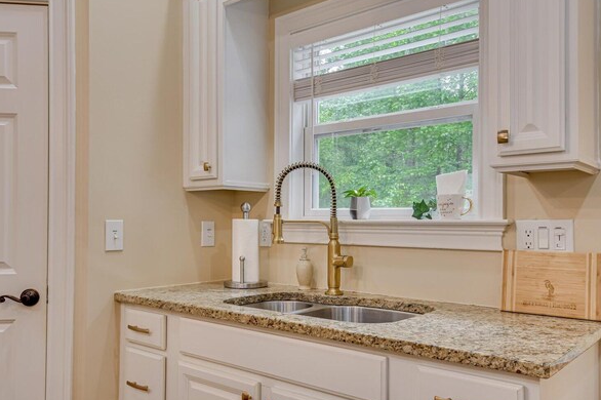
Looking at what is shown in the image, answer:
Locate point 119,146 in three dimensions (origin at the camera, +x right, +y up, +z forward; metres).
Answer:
(-0.79, 0.23, 2.31)

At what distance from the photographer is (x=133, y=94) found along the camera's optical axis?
2361 mm

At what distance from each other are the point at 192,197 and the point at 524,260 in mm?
1528

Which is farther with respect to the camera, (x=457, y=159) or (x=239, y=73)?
(x=239, y=73)

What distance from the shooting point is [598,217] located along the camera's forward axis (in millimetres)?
1570

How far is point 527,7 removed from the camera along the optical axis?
4.88 ft

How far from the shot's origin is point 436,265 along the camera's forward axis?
192cm

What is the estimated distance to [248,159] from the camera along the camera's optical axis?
8.09 ft

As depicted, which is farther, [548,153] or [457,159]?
[457,159]

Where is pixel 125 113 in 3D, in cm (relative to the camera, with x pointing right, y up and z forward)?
(-77, 38, 233)

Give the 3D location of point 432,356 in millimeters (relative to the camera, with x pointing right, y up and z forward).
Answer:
(314, -373, 1255)

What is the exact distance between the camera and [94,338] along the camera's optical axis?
2.22m

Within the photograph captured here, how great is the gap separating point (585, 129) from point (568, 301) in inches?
19.9

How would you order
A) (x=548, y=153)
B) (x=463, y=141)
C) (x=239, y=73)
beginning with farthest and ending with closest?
(x=239, y=73) > (x=463, y=141) > (x=548, y=153)

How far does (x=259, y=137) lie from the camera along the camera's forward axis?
8.29 feet

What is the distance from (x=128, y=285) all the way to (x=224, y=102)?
909 mm

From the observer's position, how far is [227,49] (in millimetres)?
2380

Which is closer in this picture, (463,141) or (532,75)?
(532,75)

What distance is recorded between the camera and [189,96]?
8.13 feet

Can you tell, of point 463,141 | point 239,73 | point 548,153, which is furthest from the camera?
point 239,73

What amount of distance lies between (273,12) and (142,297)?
1.47 meters

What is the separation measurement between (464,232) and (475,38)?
0.72 metres

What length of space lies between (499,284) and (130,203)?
1551 mm
